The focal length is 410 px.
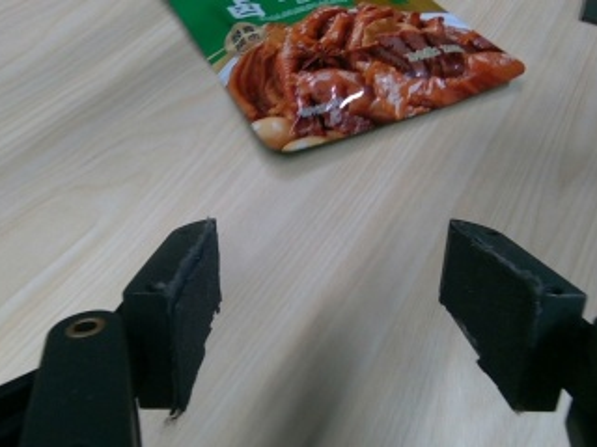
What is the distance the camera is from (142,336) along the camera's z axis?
0.227 feet

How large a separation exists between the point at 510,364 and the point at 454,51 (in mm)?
211

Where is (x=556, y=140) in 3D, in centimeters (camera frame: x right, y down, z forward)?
(13.4, -4.3, 21.0)

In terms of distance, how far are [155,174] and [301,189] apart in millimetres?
68

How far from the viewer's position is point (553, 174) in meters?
0.197

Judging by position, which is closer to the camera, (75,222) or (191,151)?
(75,222)

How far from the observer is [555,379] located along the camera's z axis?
0.237 feet

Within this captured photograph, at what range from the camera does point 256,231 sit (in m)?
0.172

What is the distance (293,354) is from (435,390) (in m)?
0.051

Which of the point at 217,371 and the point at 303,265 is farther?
the point at 303,265

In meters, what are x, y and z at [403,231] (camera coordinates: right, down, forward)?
(0.045, 0.004, 0.175)

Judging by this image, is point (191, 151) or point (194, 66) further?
point (194, 66)

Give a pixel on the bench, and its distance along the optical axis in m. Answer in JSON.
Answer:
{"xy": [41, 168], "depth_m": 0.186}

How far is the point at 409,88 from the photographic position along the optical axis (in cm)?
21.8

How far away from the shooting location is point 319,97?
0.674ft

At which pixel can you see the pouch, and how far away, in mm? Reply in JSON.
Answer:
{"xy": [359, 64], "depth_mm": 219}

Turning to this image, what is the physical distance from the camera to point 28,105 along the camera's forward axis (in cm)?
20.8

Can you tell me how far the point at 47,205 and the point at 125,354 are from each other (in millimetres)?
144

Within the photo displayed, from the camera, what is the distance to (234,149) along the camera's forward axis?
197mm
